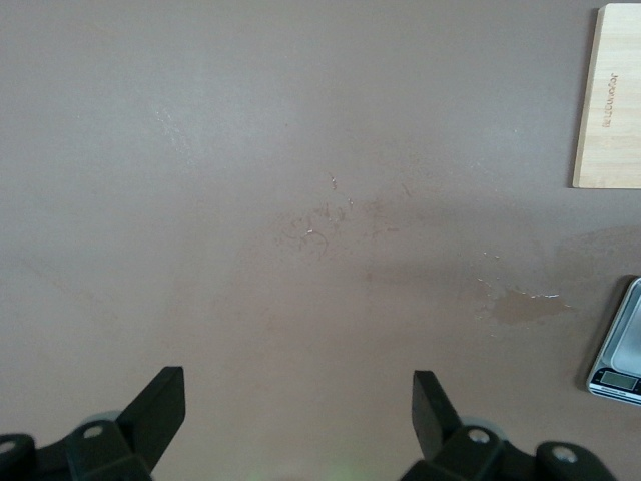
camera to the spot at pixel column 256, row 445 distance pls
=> The camera is 665 mm from the spot at pixel column 256, row 445.
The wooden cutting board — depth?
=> Approximately 534 mm.
